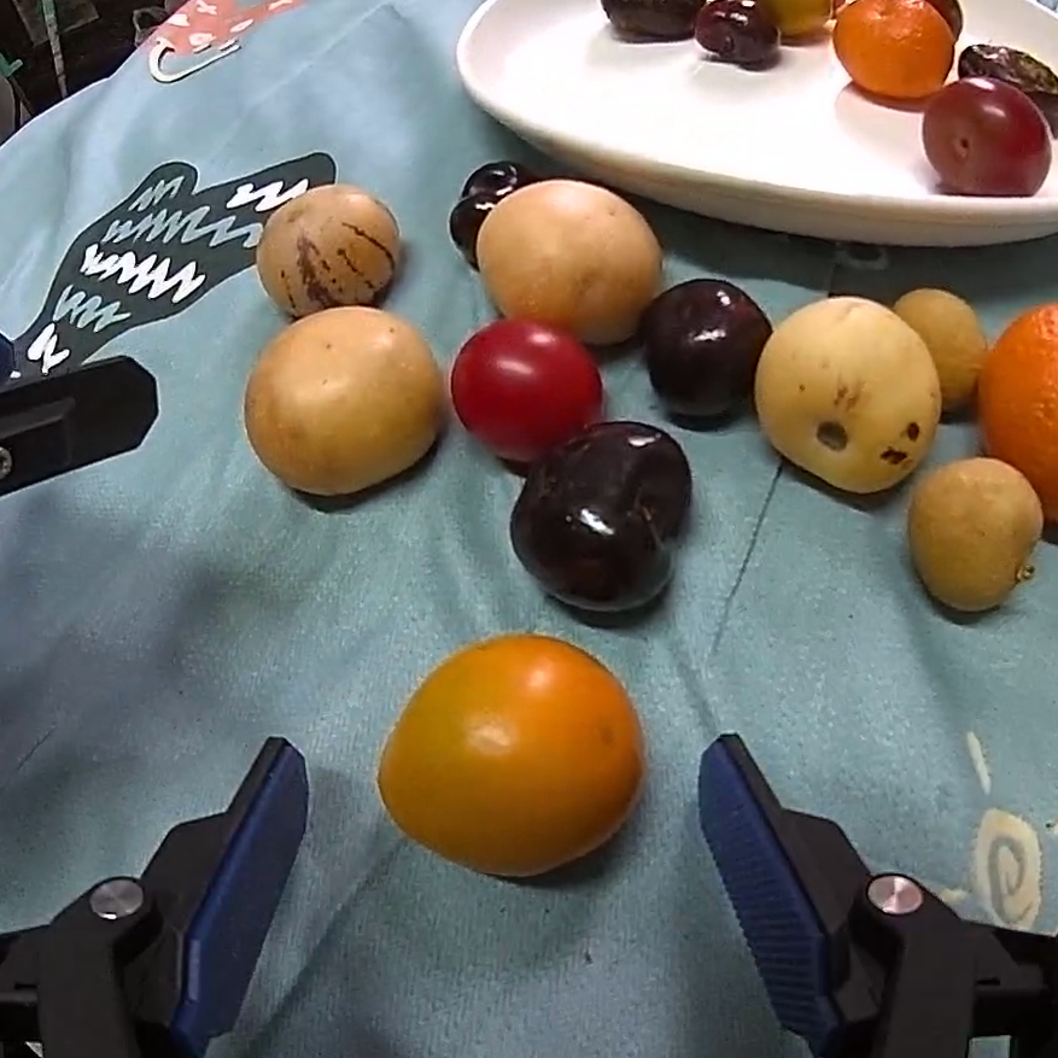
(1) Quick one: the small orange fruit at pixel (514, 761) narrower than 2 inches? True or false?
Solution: True.
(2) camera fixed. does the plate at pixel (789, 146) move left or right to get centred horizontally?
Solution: Left.
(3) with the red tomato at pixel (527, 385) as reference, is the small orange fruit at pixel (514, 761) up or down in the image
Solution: Down.
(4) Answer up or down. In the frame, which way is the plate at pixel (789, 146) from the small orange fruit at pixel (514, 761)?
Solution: Up.
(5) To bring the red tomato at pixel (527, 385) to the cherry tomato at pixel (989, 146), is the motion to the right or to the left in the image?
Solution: Right.
